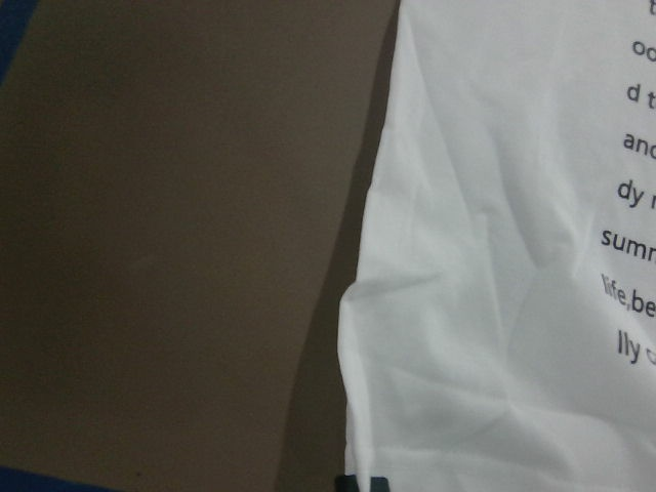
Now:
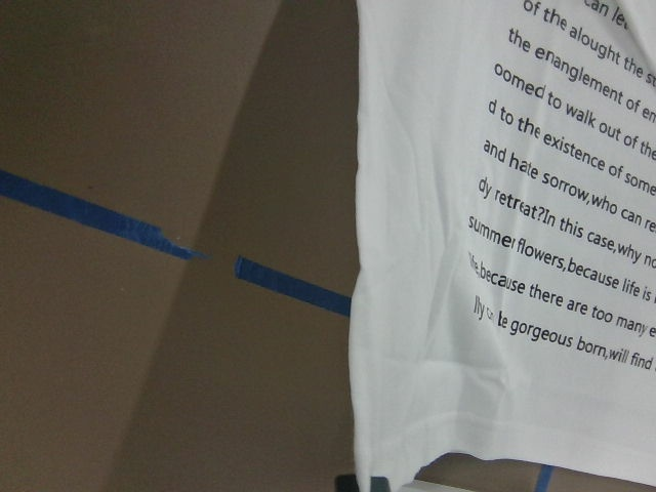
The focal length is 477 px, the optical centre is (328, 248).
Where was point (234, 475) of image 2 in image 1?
out of view
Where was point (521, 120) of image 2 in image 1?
out of view
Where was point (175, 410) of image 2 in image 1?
out of view
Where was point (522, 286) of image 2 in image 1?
out of view
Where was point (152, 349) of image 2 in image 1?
out of view
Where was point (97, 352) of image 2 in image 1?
out of view
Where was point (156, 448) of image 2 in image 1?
out of view
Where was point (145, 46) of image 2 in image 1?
[198, 271]
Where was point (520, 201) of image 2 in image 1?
out of view
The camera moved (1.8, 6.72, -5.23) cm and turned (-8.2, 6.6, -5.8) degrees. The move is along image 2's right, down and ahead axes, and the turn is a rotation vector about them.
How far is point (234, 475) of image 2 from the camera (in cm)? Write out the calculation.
Same point in image 1: out of view, so can't triangulate
Estimated depth: about 22.9 cm
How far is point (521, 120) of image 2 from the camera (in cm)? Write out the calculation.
Same point in image 1: out of view, so can't triangulate
Estimated depth: about 26.7 cm
